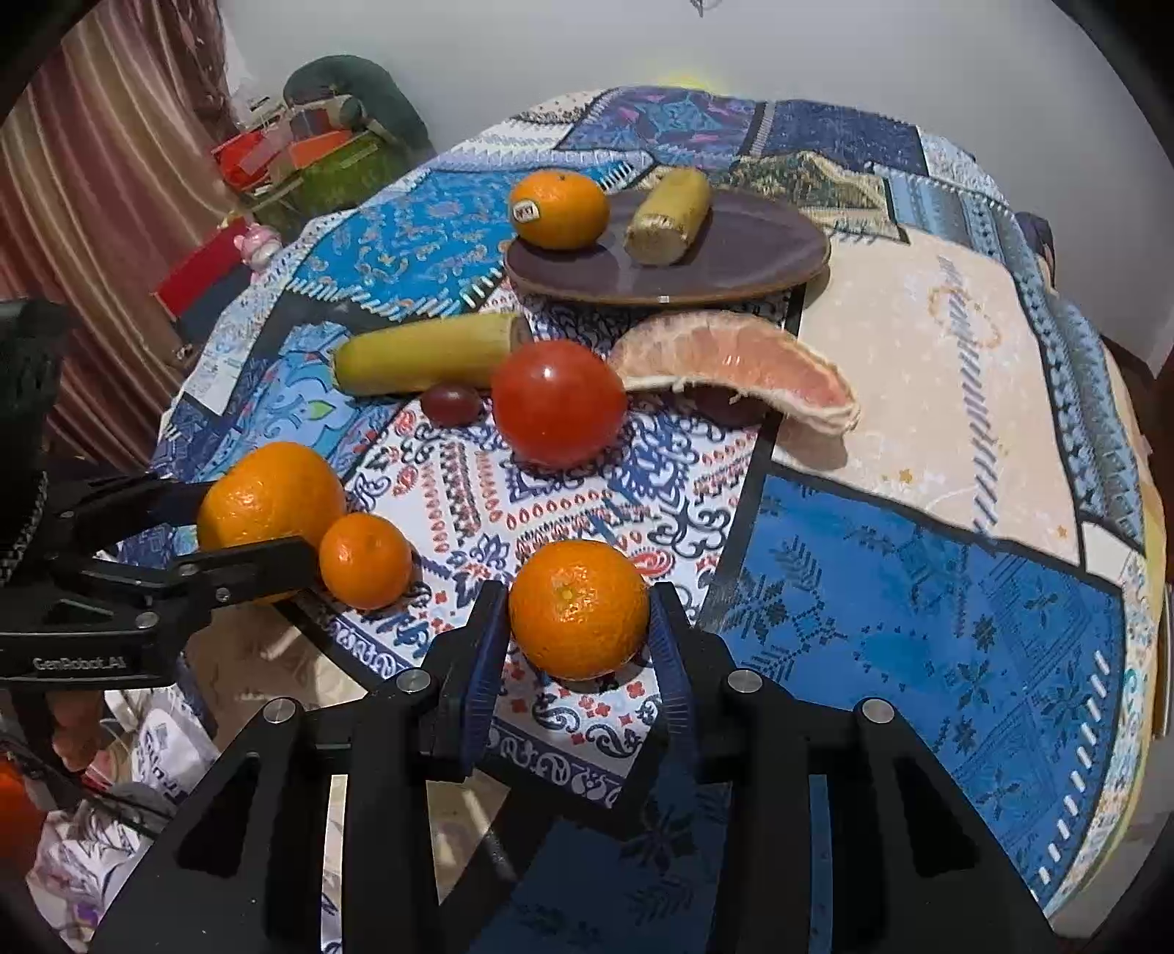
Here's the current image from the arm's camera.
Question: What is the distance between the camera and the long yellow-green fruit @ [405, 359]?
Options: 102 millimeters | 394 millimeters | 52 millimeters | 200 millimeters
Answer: 200 millimeters

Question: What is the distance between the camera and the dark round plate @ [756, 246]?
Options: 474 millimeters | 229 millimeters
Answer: 229 millimeters

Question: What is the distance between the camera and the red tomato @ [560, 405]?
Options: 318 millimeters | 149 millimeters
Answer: 149 millimeters

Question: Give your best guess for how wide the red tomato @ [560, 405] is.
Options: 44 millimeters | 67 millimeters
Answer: 44 millimeters

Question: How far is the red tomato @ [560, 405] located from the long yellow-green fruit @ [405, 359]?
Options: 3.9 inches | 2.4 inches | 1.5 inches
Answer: 3.9 inches

